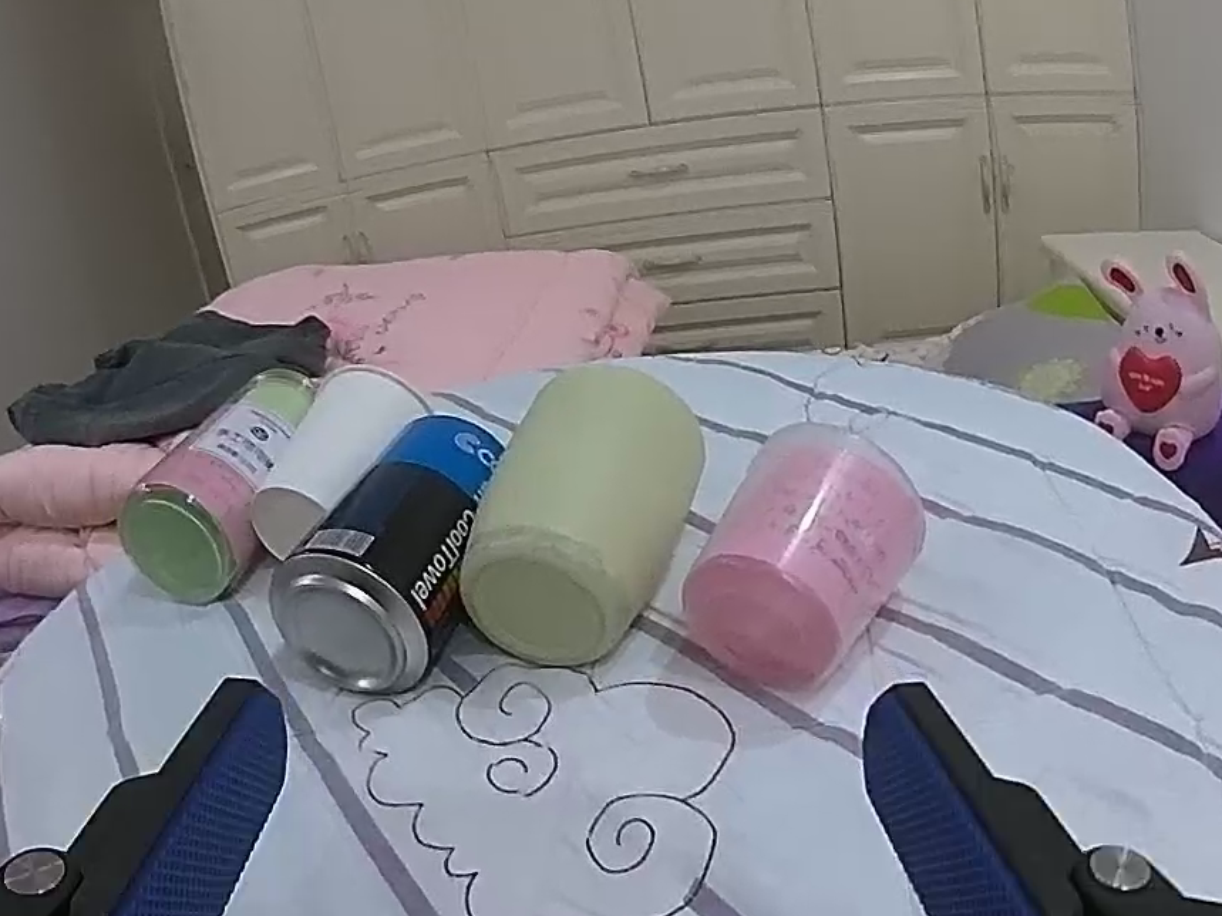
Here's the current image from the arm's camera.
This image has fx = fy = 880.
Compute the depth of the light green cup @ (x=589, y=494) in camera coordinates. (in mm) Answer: That's 300 mm.
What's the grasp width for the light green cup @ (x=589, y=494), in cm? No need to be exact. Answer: Somewhere near 7 cm.
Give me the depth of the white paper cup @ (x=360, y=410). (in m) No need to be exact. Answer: 0.42 m, roughly.
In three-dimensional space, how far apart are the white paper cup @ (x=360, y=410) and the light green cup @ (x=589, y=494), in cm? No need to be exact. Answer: Around 16 cm.
